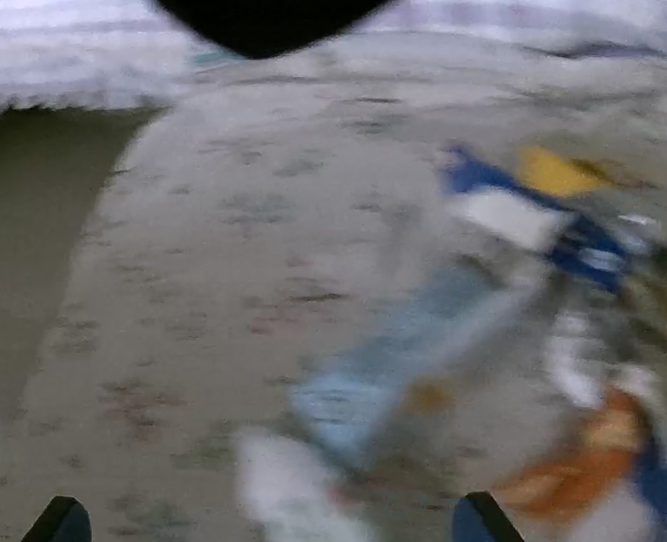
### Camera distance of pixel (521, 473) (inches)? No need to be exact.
around 7 inches

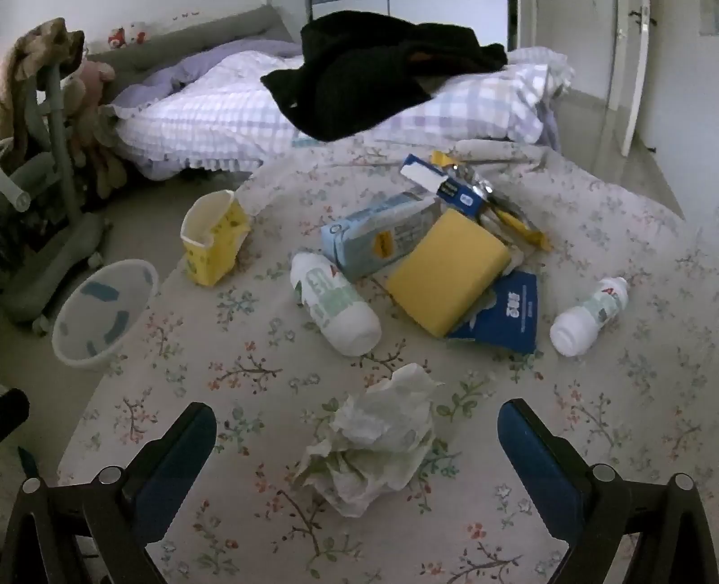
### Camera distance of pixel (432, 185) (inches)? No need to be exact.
around 11 inches

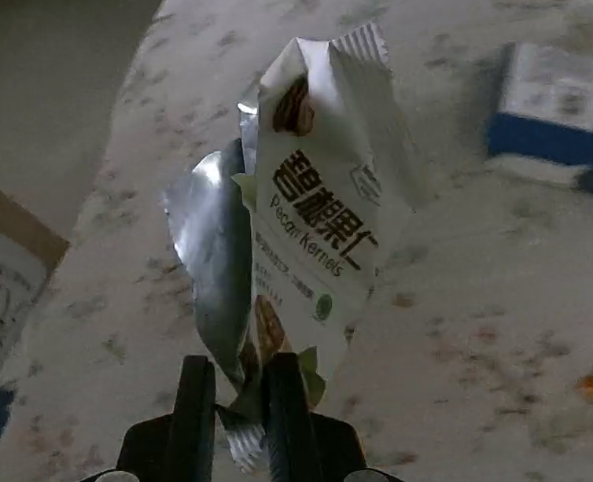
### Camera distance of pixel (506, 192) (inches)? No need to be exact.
around 8 inches

